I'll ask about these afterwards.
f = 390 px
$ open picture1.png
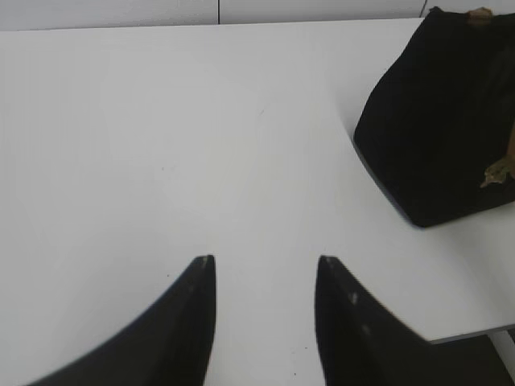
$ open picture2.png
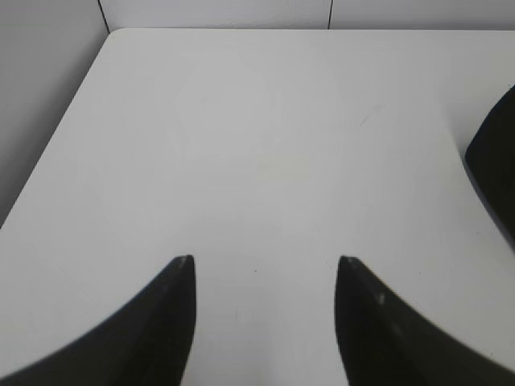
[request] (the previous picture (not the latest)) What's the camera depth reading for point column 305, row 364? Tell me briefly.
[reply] Estimated at 0.273 metres.
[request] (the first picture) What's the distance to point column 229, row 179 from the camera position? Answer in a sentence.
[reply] I'd estimate 0.382 metres.
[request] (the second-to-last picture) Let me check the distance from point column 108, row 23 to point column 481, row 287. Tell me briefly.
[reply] Estimated: 0.558 metres.
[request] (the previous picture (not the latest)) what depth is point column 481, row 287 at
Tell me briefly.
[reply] Looks like 0.323 metres.
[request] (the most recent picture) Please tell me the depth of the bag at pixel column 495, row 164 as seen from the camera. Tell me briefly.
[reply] About 0.342 metres from the camera.
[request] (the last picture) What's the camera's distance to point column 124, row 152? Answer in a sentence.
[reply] It's roughly 0.397 metres from the lens.
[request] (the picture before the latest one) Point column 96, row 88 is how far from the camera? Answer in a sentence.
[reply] The camera is 0.473 metres from point column 96, row 88.
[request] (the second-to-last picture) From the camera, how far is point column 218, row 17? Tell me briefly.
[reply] Depth: 0.607 metres.
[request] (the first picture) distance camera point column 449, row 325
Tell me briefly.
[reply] 0.299 metres from the camera.
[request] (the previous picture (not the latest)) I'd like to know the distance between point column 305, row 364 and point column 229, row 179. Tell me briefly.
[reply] Roughly 0.177 metres.
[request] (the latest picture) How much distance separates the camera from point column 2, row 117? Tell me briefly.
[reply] Roughly 0.383 metres from the viewpoint.
